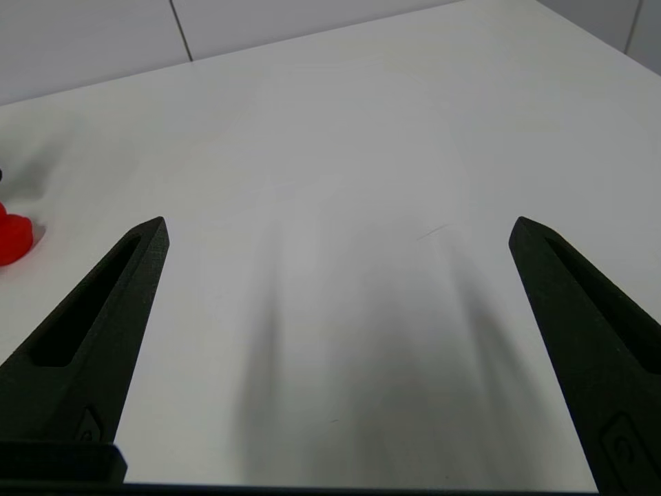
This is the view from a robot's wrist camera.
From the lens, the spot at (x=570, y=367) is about 0.105 metres away.
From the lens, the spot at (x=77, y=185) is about 0.383 metres away.
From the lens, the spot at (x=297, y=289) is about 0.268 metres away.
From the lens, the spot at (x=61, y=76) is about 0.530 metres away.
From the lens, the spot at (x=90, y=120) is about 0.473 metres away.
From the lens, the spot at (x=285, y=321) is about 0.252 metres away.
